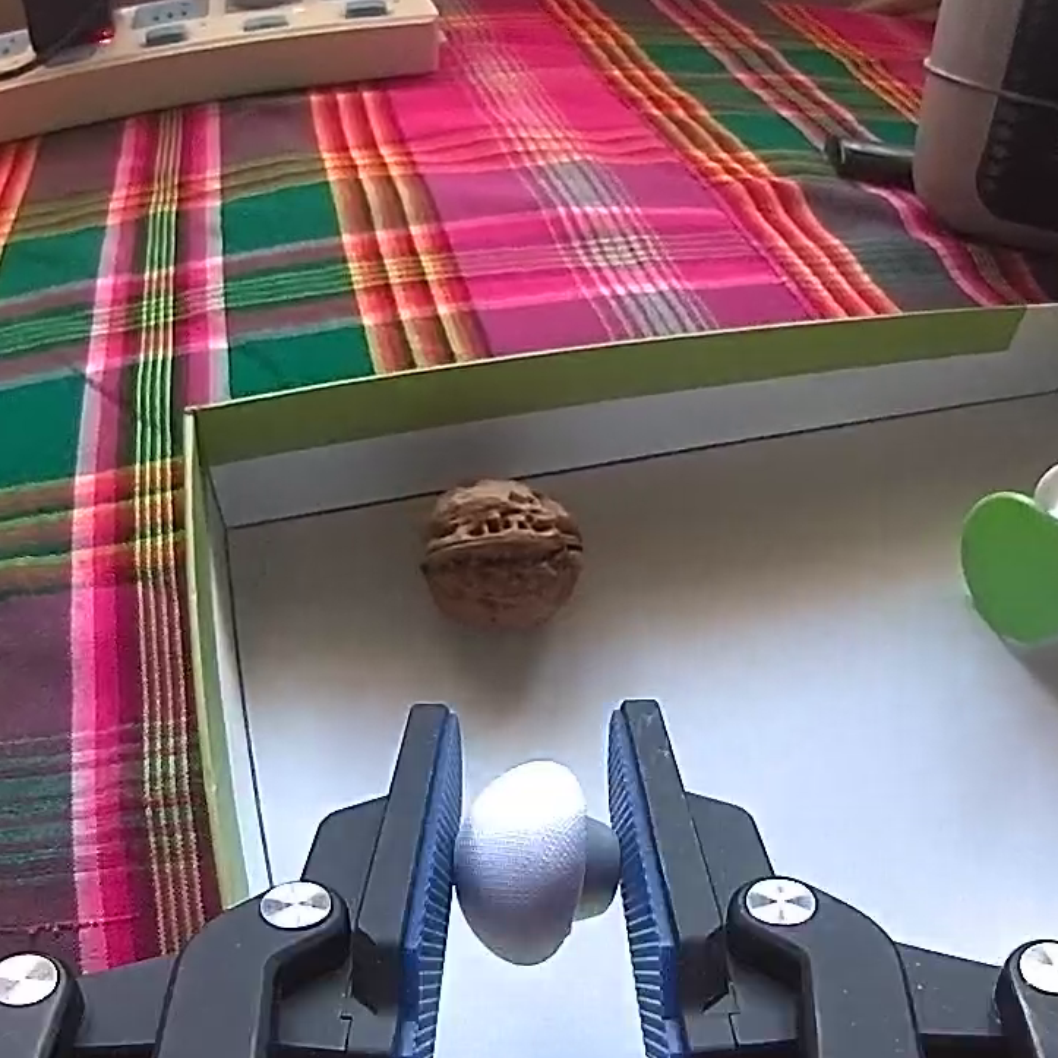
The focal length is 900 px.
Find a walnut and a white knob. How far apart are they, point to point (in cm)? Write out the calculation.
Walnut: at (501, 545), depth ≈ 15.7 cm
White knob: at (533, 856), depth ≈ 9.6 cm
Gap in the image plane ≈ 3.3 cm
Depth gap = 15.7 − 9.6 = 6.1 cm
Straight-line distance = √(gap in the image plane² + depth gap²) = √(3.3² + 6.1²) = 6.9 cm
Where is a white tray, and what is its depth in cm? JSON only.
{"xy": [768, 499], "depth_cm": 19.8}
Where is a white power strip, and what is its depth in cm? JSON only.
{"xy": [183, 50], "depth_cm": 30.1}
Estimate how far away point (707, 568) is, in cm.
18.5
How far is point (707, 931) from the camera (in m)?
0.073
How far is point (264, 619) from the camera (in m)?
0.168
